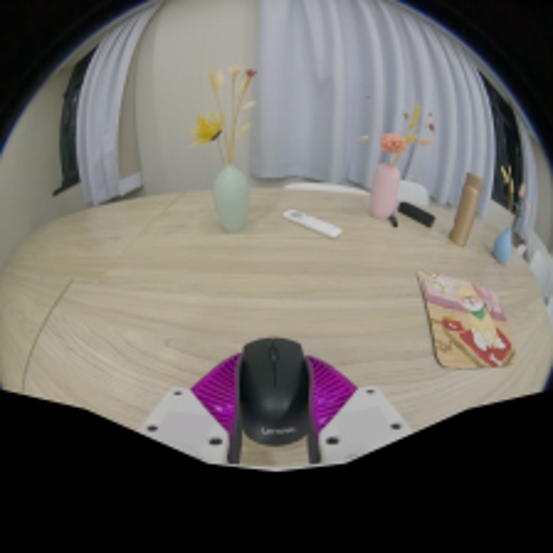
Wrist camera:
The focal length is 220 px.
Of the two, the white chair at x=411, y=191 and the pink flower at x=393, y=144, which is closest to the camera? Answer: the pink flower
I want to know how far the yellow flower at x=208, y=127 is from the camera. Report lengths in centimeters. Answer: 29.1cm
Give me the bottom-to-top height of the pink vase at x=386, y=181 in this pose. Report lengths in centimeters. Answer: 13.9cm
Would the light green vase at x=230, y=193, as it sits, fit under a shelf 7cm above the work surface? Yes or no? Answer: no
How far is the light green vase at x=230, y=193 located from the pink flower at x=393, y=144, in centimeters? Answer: 37.6cm
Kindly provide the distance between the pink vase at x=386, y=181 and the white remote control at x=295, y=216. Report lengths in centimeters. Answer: 24.8cm
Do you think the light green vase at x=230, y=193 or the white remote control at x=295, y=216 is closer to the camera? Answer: the light green vase
